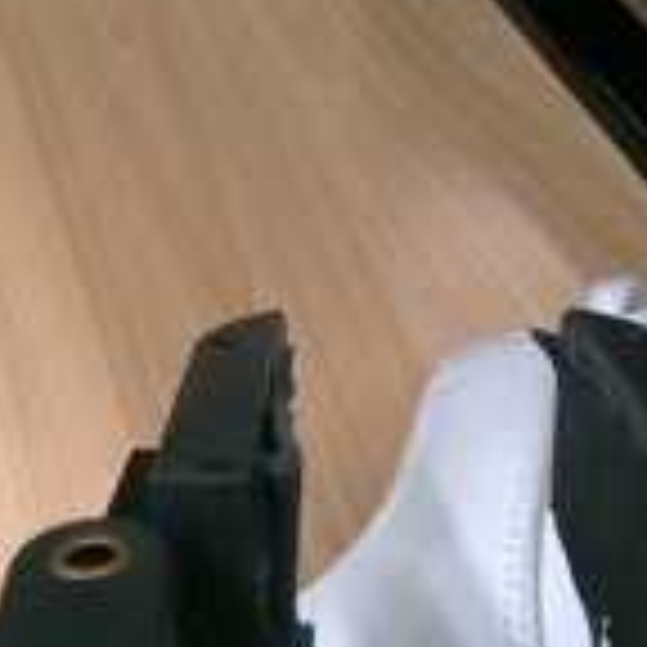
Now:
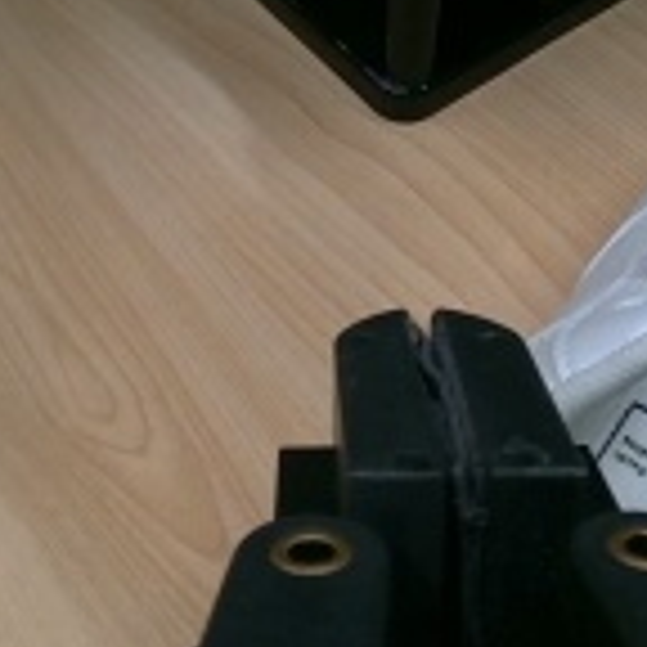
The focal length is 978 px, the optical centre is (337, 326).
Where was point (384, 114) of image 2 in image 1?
out of view
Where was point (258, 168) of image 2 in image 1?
hidden
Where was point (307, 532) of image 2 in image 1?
on the gripper
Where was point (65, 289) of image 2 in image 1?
[360, 507]
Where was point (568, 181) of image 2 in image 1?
out of view
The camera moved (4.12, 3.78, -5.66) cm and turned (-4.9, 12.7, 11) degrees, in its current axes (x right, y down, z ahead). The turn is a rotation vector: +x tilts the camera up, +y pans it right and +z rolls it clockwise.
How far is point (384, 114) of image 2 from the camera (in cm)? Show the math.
In image 1: out of view, so can't triangulate
Depth ≈ 32.4 cm
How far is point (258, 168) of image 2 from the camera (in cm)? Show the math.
In image 1: hidden, so can't triangulate
Depth ≈ 31.4 cm
